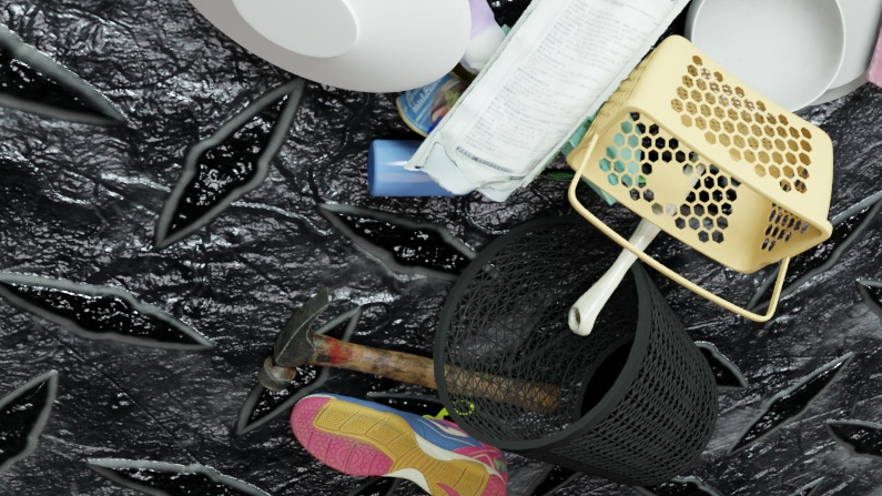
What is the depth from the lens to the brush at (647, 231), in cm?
89.1
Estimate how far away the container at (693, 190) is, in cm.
78.8
